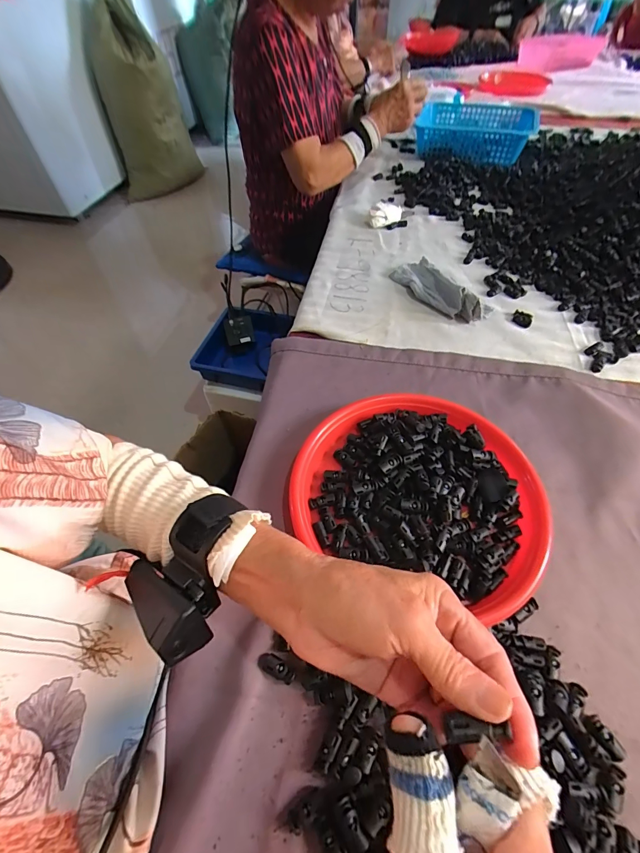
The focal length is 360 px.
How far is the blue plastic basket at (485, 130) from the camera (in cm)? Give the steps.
Edges: (415, 121), (539, 128)
Actual span ≈ 32.8 cm
Apparent span = √((539 − 415)² + (128 − 121)²) = 124 px
Distance from the camera = focal length × actual span / apparent span = 360 × 32.8 / 124 = 95.2 cm
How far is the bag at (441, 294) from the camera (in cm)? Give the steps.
Edges: (402, 264), (478, 320)
Actual span ≈ 15.5 cm
Apparent span = √((478 − 402)² + (320 − 264)²) = 94 px
Distance from the camera = focal length × actual span / apparent span = 360 × 15.5 / 94 = 59.4 cm
